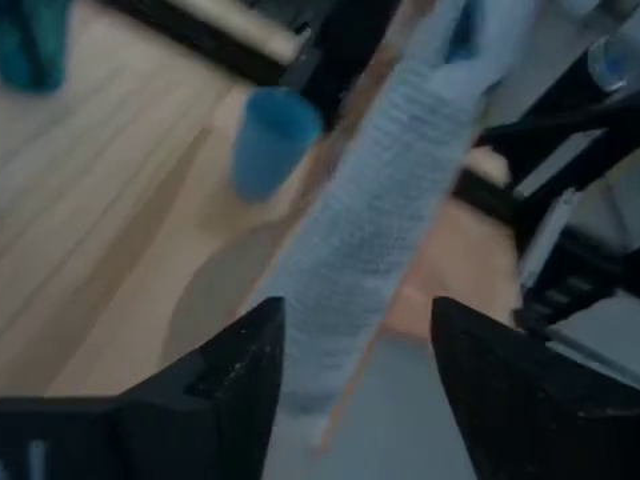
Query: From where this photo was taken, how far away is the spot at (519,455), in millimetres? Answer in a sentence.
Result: The z-distance from the camera to the spot at (519,455) is 67 mm.
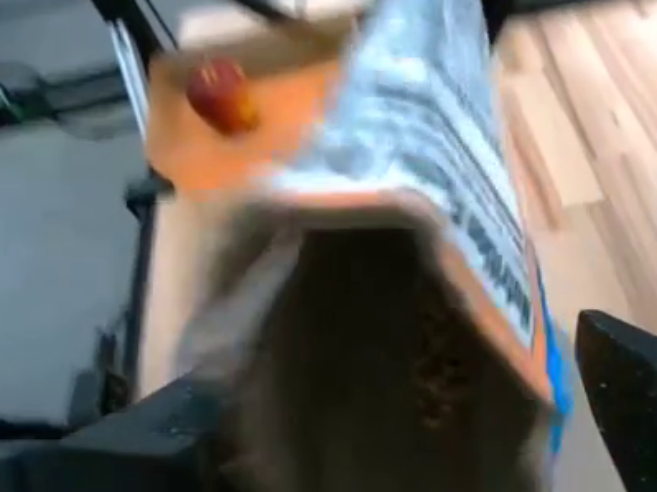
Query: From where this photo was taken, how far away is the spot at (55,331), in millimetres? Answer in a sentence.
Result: The z-distance from the camera to the spot at (55,331) is 1623 mm.
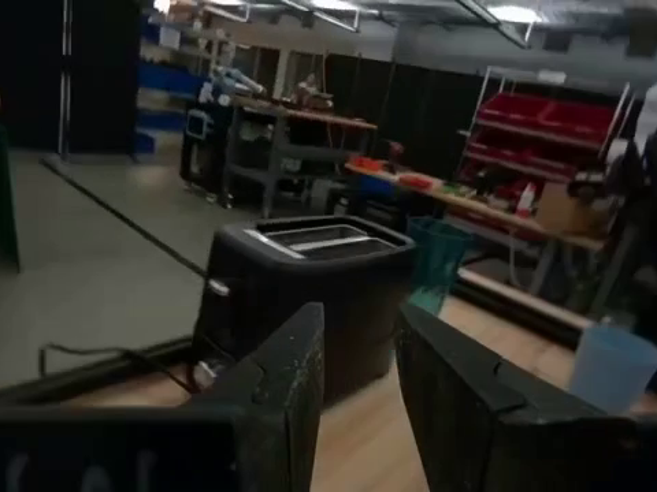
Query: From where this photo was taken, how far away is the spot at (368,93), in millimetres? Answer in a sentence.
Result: The z-distance from the camera to the spot at (368,93) is 4832 mm.
